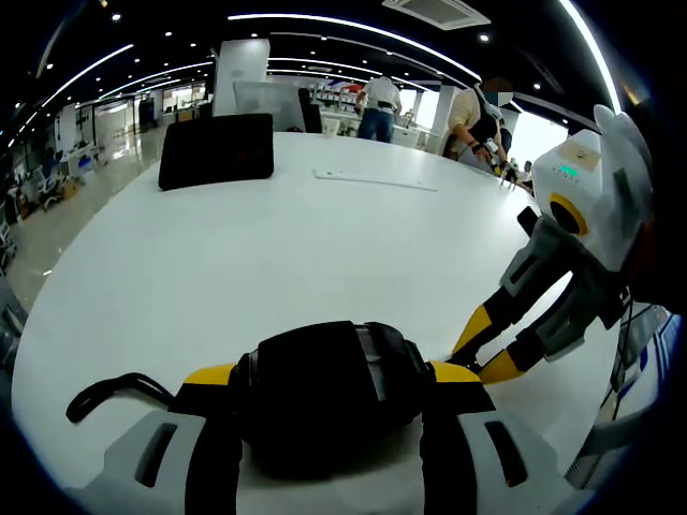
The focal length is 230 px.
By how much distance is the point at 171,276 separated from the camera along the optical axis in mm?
180

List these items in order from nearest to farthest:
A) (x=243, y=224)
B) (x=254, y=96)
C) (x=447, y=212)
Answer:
(x=243, y=224), (x=447, y=212), (x=254, y=96)

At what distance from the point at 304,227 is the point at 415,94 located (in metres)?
6.981

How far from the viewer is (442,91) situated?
14.109 ft

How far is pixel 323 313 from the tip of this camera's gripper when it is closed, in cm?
7.5

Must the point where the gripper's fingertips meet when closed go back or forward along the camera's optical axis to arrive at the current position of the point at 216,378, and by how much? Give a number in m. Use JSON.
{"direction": "back", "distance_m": 0.038}

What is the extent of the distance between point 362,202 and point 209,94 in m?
5.470

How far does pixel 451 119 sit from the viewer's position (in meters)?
1.129

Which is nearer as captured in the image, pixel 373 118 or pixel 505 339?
pixel 505 339

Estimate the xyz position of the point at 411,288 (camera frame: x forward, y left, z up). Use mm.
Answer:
(232, -76, -29)

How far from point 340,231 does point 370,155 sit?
0.524 m

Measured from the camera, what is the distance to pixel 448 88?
162.31 inches

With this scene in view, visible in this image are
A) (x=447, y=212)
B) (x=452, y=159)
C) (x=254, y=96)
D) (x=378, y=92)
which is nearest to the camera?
(x=447, y=212)

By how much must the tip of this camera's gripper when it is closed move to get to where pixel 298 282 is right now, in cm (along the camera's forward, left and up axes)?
(9.4, 4.2, 3.8)

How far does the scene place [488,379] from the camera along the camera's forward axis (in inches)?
4.71

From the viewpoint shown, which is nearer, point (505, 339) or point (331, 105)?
point (505, 339)

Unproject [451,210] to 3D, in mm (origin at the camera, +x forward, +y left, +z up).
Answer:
(433, -237, 107)

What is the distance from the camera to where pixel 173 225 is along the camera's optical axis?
24.1 cm

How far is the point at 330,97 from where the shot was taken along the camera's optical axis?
4.742 metres

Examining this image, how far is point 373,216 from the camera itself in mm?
340

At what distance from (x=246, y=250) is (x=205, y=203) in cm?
14.7

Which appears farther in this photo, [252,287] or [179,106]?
[179,106]

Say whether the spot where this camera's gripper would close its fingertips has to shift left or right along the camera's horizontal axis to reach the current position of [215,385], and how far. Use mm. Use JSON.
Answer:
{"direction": "left", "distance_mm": 54}

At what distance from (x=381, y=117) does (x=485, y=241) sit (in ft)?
7.995

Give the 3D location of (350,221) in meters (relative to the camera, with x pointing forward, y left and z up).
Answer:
(0.315, -0.015, 0.055)

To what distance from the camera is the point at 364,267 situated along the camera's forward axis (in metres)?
0.245

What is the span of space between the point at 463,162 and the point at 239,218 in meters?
1.445
